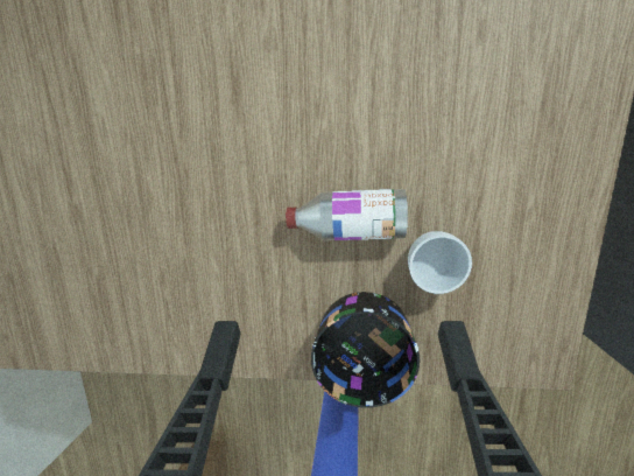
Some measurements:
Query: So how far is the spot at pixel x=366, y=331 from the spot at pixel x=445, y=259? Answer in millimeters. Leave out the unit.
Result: 166
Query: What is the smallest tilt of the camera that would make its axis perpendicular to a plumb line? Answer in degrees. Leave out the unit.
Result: 76
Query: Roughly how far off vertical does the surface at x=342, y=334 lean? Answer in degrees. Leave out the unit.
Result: 90
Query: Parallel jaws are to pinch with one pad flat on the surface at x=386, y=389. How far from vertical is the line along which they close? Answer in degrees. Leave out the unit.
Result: 88
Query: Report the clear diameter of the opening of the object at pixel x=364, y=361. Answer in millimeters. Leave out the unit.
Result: 144
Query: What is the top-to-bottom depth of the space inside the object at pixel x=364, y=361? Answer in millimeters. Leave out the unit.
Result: 79
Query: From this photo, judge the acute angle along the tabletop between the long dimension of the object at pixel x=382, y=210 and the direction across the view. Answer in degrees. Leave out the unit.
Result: 3
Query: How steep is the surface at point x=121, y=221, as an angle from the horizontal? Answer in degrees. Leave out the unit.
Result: 0
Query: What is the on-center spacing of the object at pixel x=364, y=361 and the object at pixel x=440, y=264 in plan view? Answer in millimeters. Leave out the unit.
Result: 166
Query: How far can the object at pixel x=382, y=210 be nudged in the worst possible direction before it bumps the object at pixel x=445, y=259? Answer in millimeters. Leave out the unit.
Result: 16
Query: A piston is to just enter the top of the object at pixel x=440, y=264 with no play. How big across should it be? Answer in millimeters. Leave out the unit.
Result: 75
